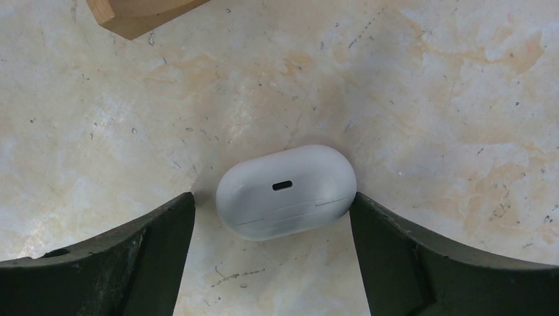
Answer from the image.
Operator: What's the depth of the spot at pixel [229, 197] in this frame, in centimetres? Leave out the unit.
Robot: 13.0
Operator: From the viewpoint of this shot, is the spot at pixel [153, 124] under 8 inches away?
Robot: Yes.
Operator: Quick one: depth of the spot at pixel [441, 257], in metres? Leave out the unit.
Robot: 0.069
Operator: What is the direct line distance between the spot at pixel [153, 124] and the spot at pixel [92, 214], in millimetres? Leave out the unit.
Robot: 61
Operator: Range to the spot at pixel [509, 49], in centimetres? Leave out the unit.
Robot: 13.9
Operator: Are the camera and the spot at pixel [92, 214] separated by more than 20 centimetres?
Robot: No.
